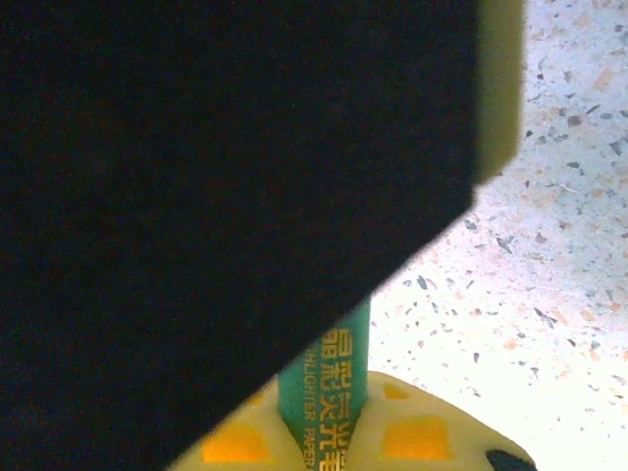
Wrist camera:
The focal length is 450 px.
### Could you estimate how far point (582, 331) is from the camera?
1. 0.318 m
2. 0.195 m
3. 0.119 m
3. 0.119 m

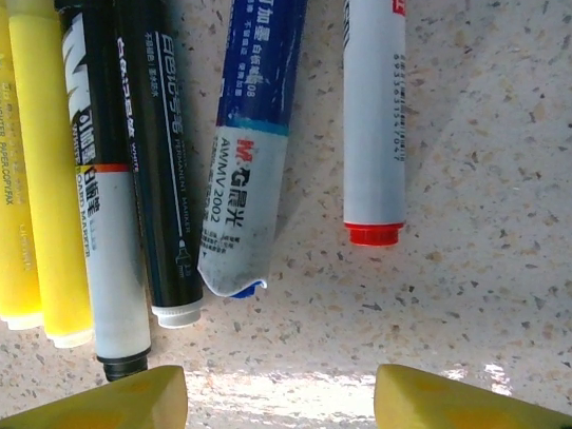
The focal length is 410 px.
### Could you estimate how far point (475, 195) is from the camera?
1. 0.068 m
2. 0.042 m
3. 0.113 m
3. 0.113 m

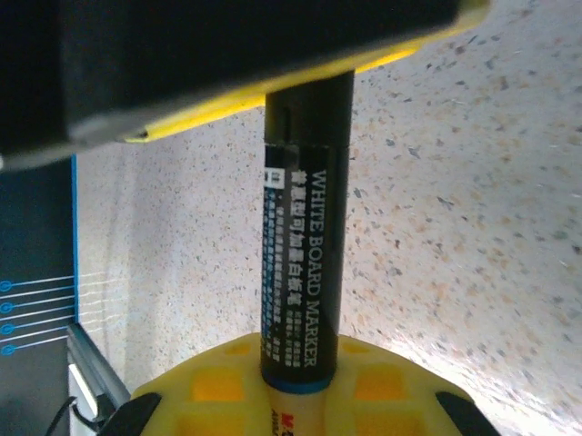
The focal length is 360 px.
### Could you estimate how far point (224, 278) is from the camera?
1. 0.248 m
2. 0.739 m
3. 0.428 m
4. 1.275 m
1. 0.248 m

